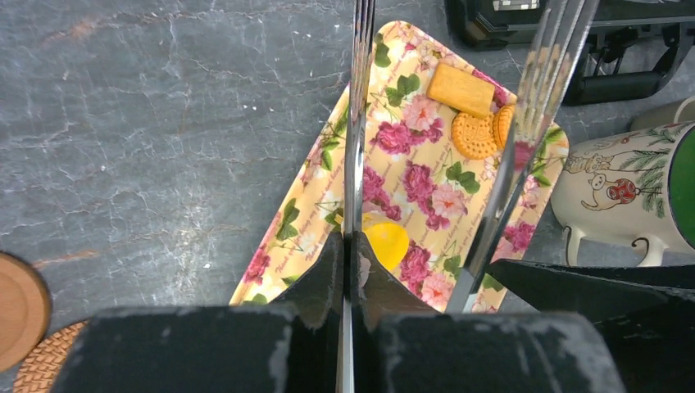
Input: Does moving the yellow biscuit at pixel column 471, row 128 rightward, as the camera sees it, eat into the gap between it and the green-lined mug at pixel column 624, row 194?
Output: Yes
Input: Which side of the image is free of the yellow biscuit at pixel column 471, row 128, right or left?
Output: Left
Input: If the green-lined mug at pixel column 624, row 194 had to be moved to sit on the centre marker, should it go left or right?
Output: Left
